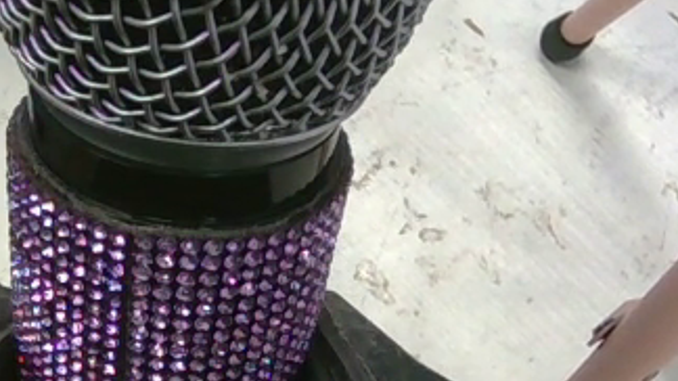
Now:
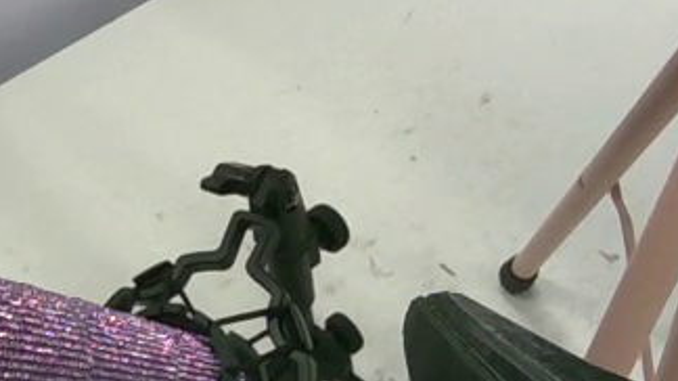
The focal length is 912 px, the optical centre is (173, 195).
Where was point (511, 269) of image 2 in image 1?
[560, 30]
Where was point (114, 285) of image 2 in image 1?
hidden
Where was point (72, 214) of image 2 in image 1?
out of view
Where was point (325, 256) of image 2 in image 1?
hidden
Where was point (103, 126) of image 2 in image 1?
out of view
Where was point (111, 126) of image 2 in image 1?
out of view
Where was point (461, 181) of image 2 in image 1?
out of view
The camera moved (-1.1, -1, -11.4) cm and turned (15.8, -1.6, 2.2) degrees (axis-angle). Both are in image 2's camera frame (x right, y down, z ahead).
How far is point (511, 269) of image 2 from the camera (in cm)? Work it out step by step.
Same point in image 1: (560, 30)
Lens distortion: small
Corrected for the turn = (560, 30) rotated by (-15.8, 1.6, -2.2) degrees = (583, 268)
Shift in x = 583 - 511 = 72 px
Pixels from centre = 583 - 173 = 410 px
Depth = (focal length · move right - pixels from centre · move ahead) / shift = (912 · (-1.1) - 410 · (-11.4)) / 72 = (-1003.2 - (-4674)) / 72 = 3670.8 / 72 = 51.0 cm
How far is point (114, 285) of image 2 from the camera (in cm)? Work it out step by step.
Same point in image 1: hidden, so can't triangulate
Depth by eye ≈ 59.5 cm
